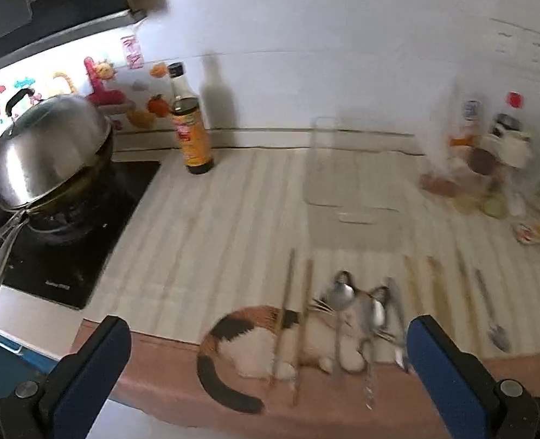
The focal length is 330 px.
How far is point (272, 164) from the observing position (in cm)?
73.4

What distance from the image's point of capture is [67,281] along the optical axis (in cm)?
54.5

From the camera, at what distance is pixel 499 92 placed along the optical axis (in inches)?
22.09

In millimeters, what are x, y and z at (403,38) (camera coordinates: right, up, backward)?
(256, 348, -535)

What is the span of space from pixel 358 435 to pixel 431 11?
729mm

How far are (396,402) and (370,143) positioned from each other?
549 mm

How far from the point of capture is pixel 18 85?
2.303 ft

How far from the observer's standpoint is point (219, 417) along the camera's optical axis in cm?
42.5

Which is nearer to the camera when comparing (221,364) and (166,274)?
(221,364)

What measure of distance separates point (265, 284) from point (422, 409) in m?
0.311

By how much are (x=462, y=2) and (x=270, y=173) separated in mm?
543

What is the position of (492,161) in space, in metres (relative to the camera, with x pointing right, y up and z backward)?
(0.413, 0.108, -0.513)

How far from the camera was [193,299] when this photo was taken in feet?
1.691

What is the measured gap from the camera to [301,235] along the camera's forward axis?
1.941 ft

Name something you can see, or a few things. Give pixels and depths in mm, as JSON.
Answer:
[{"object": "spoons", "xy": [342, 292], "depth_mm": 498}]

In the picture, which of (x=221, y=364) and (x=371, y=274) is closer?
(x=221, y=364)

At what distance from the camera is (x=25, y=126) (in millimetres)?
486
